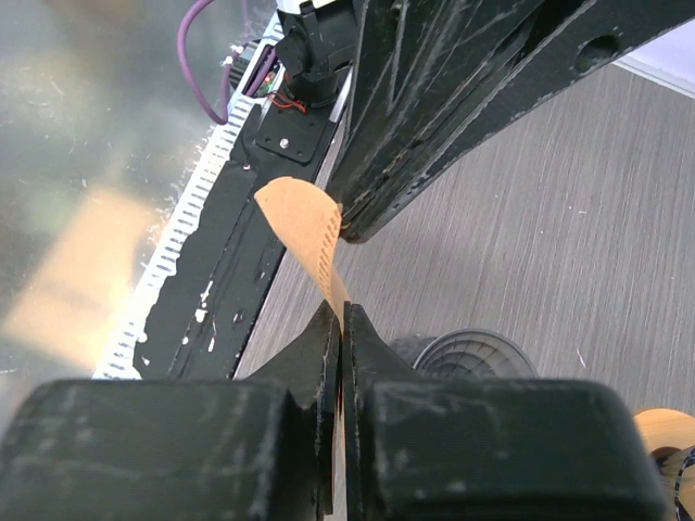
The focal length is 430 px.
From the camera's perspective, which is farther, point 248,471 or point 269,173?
point 269,173

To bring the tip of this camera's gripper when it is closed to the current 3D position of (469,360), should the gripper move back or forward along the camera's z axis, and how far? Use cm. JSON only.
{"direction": "forward", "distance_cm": 19.9}

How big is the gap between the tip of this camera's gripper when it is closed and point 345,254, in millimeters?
343

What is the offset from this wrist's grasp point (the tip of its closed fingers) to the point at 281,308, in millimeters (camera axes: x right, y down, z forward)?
(-71, 36, 319)

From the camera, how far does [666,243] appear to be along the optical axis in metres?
0.56

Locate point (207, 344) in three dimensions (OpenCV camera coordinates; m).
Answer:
(-0.149, 0.089, 0.449)

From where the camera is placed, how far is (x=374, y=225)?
0.13 m

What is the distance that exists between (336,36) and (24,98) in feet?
1.20

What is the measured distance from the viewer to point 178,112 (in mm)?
498

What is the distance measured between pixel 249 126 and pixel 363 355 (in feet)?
1.52

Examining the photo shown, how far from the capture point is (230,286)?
465 millimetres

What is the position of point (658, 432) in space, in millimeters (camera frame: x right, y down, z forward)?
(255, 142, 346)

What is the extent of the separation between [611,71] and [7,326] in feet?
2.68

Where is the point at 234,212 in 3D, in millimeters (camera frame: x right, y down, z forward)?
(-130, -54, 481)

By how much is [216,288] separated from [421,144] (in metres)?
0.39

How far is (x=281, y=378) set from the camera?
8.1 cm

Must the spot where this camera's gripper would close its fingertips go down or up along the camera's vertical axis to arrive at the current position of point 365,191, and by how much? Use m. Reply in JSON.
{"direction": "up", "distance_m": 0.038}

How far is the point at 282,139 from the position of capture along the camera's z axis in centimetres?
50.1

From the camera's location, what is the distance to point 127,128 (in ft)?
1.59

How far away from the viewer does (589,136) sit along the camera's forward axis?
1.884 feet

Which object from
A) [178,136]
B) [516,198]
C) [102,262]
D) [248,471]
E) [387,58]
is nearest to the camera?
[248,471]

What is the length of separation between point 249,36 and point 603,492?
0.60m

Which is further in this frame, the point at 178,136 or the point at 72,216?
the point at 178,136

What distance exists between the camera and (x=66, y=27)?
19.71 inches

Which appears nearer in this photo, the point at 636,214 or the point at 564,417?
the point at 564,417

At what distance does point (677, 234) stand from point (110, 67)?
0.75m

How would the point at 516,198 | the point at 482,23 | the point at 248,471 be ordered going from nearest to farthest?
1. the point at 248,471
2. the point at 482,23
3. the point at 516,198
